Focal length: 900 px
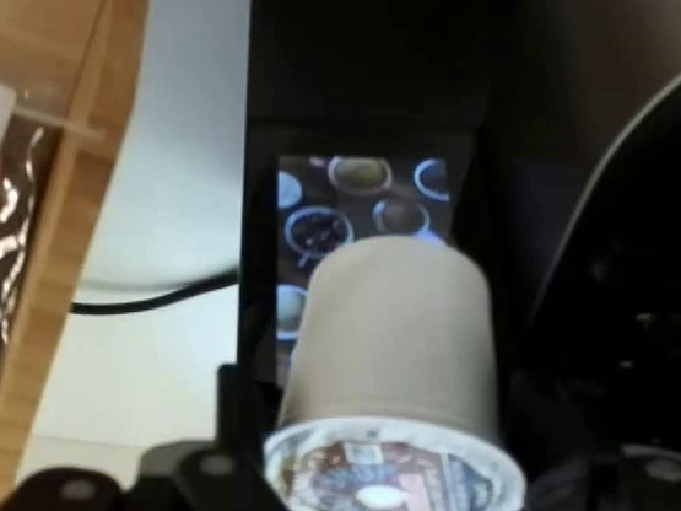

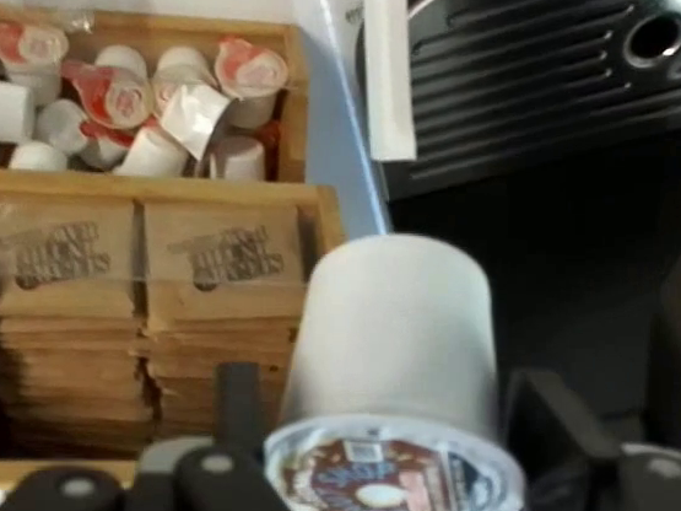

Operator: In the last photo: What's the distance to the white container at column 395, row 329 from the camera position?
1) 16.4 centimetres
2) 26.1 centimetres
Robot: 1
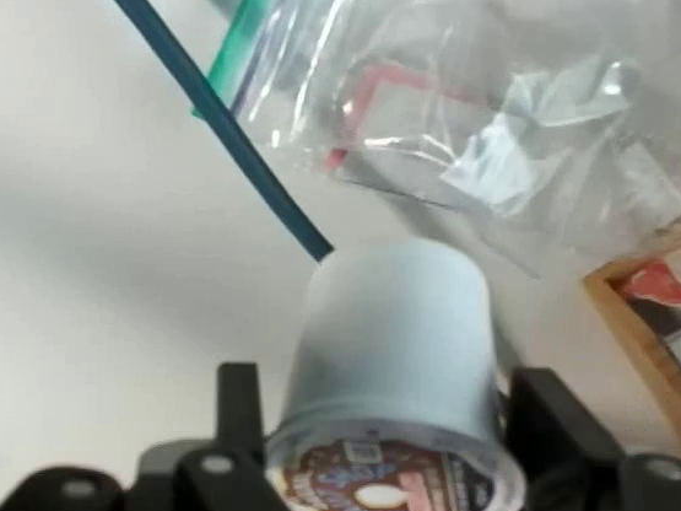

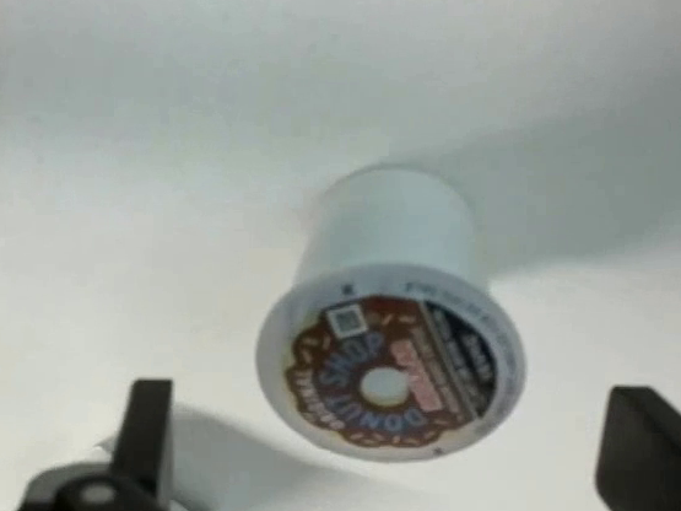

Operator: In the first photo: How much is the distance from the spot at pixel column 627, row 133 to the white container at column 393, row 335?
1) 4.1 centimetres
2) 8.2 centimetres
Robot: 2
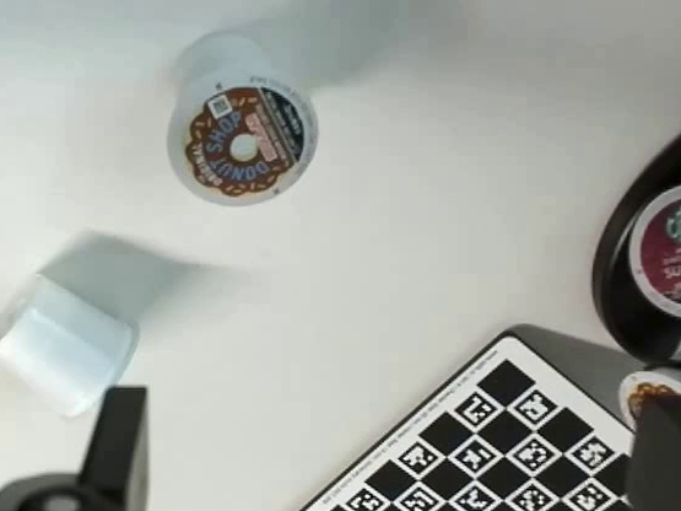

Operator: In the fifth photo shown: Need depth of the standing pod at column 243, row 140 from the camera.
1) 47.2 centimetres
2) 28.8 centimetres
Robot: 2
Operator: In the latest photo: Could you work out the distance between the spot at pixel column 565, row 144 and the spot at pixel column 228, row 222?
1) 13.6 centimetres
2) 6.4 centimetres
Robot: 1
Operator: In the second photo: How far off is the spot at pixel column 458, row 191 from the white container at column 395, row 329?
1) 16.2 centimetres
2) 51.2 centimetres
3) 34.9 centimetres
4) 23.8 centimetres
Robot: 3
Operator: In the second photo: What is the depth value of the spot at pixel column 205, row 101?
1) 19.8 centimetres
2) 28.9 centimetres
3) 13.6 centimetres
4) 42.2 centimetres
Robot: 4
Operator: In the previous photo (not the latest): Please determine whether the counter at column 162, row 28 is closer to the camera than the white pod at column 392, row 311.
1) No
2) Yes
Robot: 1
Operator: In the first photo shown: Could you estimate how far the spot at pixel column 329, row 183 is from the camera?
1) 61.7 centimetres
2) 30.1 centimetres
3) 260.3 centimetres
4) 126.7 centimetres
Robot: 2
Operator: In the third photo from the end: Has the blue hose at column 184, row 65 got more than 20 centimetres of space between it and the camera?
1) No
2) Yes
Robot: 2
